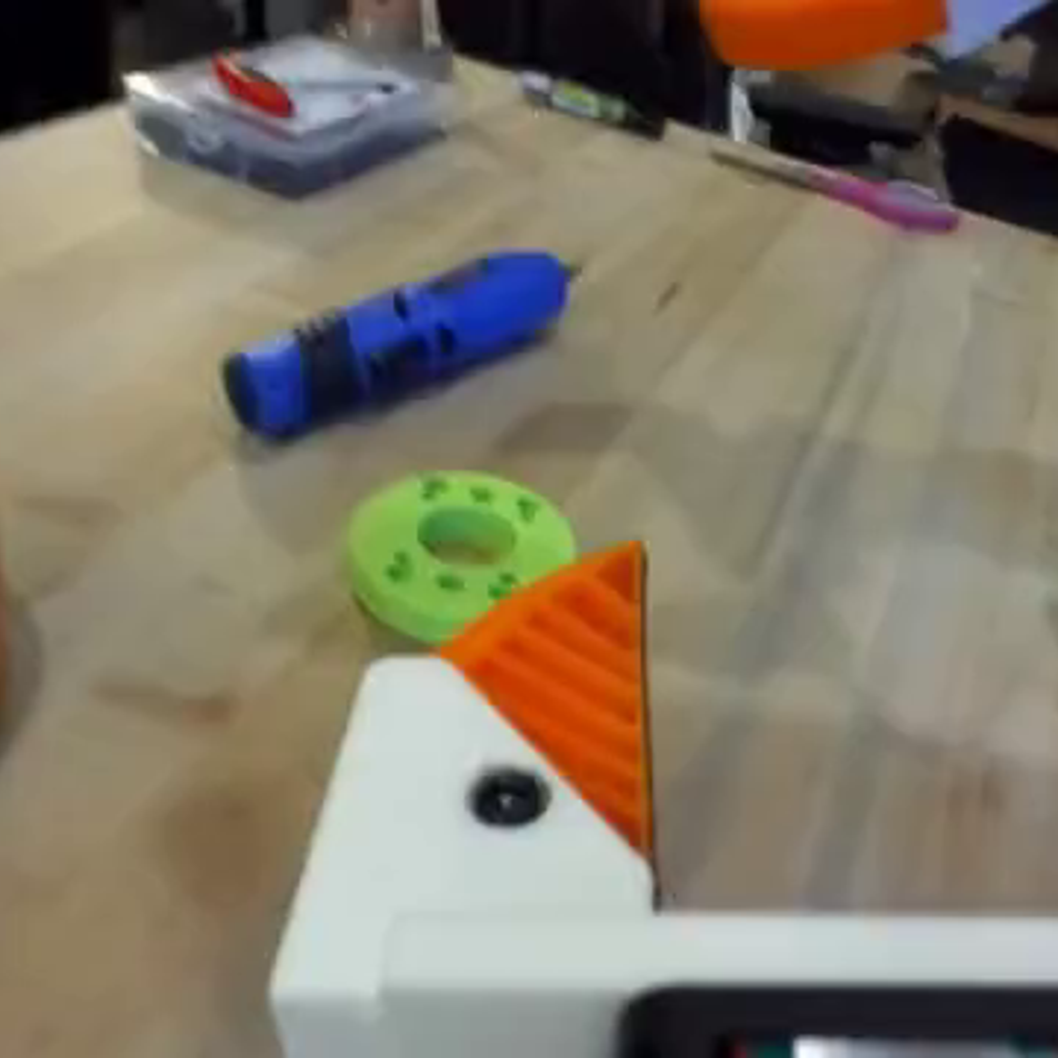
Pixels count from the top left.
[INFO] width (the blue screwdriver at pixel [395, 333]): 5 centimeters
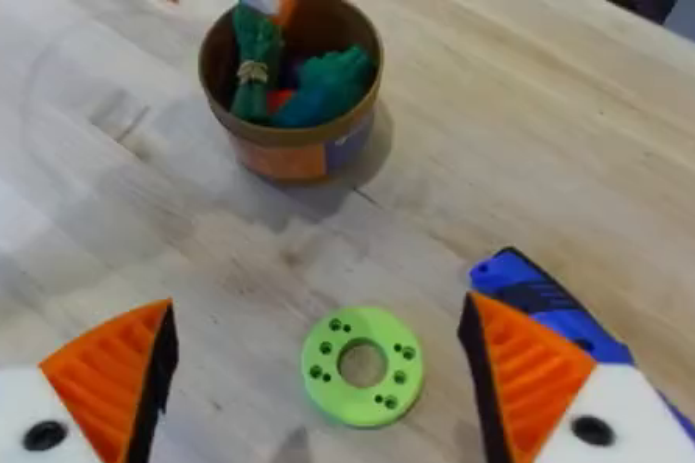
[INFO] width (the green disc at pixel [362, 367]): 9 centimeters
